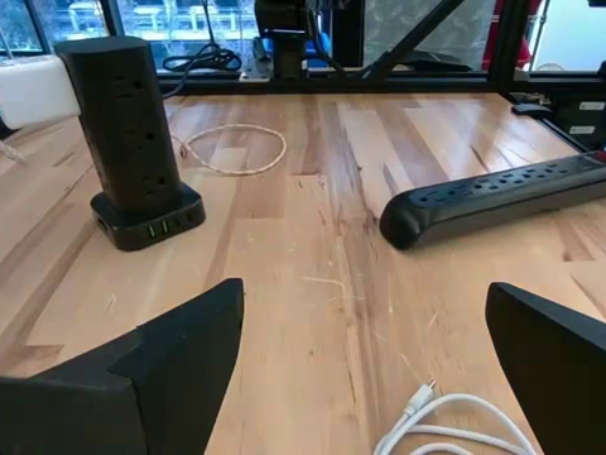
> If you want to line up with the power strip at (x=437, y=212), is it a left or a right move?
Pretty sure it's right.
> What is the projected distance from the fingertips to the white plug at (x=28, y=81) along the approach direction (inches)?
Estimated 7.8 inches.
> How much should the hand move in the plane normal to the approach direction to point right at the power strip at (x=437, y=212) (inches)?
Move 3.0 inches to the right and 1.8 inches down.
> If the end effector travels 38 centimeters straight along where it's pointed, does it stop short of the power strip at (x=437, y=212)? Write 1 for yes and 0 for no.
0
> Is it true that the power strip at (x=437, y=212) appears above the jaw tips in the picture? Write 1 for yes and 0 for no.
1.
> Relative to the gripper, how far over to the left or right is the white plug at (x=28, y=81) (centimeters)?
That's 21.7 centimeters to the left.
